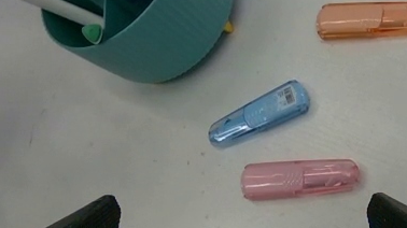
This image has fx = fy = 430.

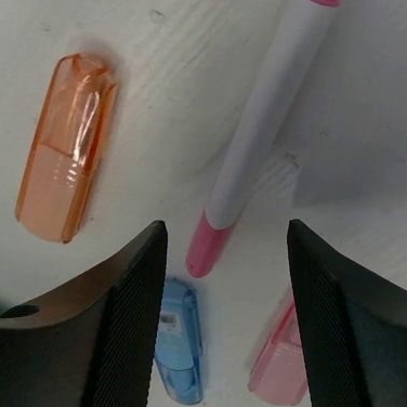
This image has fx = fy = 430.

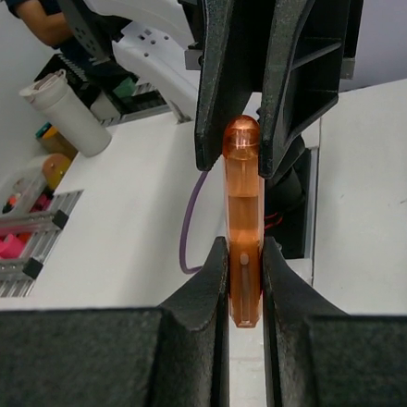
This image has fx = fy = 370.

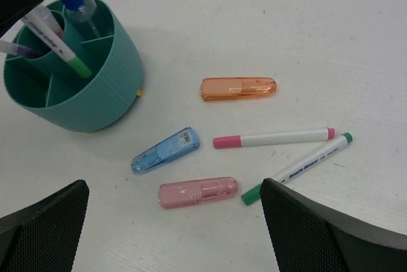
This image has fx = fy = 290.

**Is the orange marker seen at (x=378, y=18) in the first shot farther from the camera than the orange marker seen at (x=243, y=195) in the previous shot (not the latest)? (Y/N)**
Y

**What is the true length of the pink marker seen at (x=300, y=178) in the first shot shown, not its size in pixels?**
0.086 m

